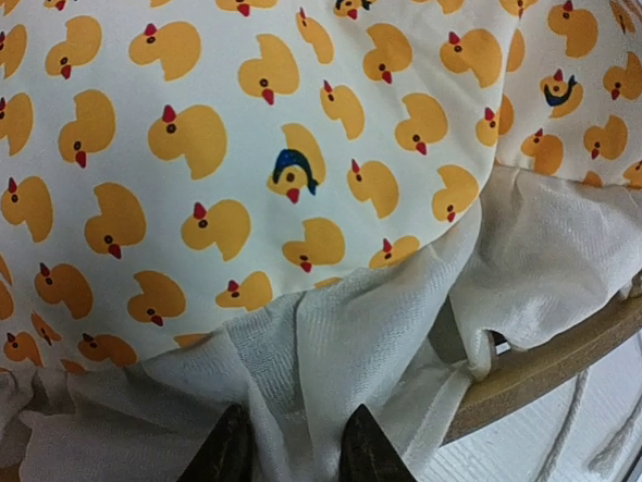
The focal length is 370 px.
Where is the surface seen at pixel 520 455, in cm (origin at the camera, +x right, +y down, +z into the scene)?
(13.2, 14.0, 19.3)

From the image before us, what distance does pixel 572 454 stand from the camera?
196mm

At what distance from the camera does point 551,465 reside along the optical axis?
0.19 m

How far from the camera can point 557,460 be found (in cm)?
19.4

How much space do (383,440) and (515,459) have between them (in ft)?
0.62

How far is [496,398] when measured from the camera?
0.326 feet

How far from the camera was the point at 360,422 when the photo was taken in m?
0.08

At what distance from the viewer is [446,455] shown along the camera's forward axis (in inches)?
7.43

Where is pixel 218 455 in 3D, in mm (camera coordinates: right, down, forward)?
(-21, 45, 68)

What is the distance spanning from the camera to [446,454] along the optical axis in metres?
0.19

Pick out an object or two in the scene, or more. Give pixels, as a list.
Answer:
- cream ruffle [323, 346]

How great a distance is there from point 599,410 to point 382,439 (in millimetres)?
251

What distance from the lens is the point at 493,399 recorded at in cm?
9.9

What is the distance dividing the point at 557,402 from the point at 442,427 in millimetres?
181
